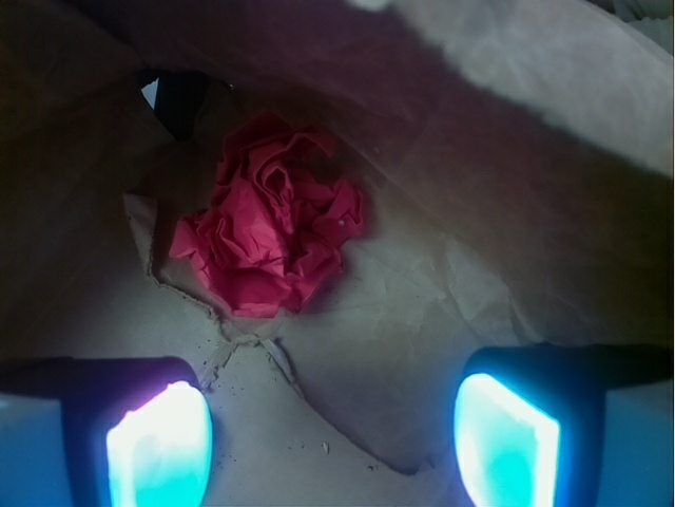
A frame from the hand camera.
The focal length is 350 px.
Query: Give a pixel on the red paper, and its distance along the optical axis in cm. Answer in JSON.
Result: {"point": [274, 221], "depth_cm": 9.8}
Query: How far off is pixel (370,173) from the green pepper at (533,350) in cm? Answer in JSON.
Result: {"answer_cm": null}
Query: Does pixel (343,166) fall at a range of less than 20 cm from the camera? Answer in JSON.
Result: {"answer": true}
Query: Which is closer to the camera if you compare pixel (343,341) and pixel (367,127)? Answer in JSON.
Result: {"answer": "pixel (367,127)"}
